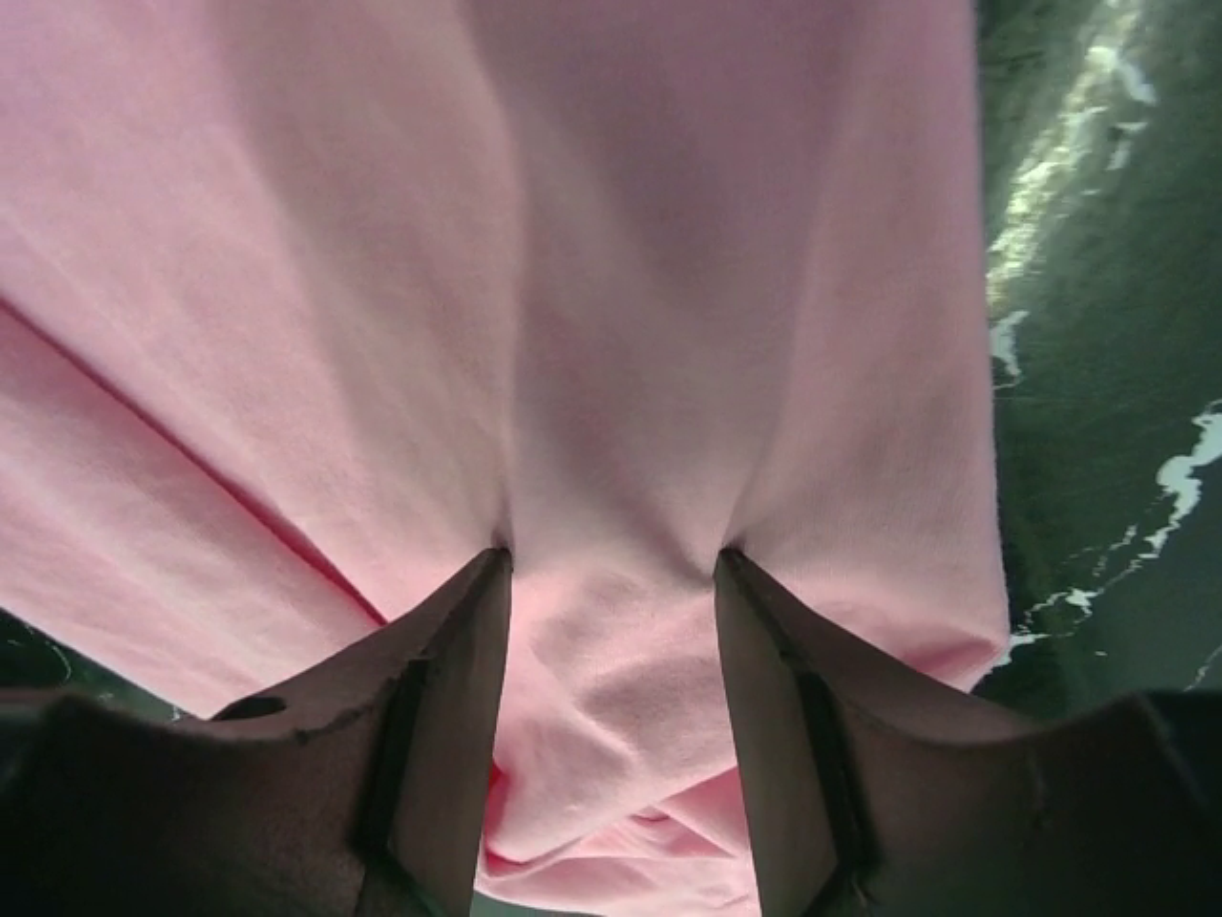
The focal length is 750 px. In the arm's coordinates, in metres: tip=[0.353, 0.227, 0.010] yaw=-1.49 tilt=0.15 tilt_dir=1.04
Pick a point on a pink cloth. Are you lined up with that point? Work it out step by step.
Pink cloth: at (384, 287)
Where the gripper would land: (609, 564)
Offset right in the image ≈ -0.031 m
Offset up in the image ≈ 0.063 m
Image right, in the arm's axes = (cos(yaw), sin(yaw)) = (cos(-1.49), sin(-1.49)) = (0.081, -0.997)
Image up, in the arm's axes = (-sin(yaw), cos(yaw)) = (0.997, 0.081)
Move = offset right × image right + offset up × image up = -0.031 × (0.081, -0.997) + 0.063 × (0.997, 0.081) = (0.060, 0.036) m
Target = tip + move = (0.353, 0.227) + (0.060, 0.036) = (0.413, 0.263) m
Distance to move = √(0.060² + 0.036²) = 0.070 m
Lined up (within 0.02 m)? 0.070 ≥ 0.02, so no
